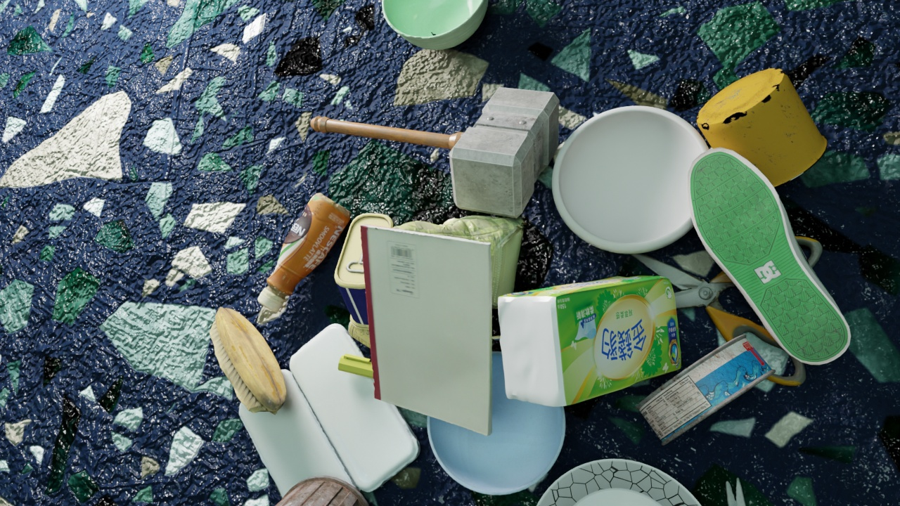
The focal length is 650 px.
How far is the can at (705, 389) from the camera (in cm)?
63.9
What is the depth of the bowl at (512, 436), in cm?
71.8
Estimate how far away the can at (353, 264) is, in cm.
78.8
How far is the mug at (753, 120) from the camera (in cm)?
70.1
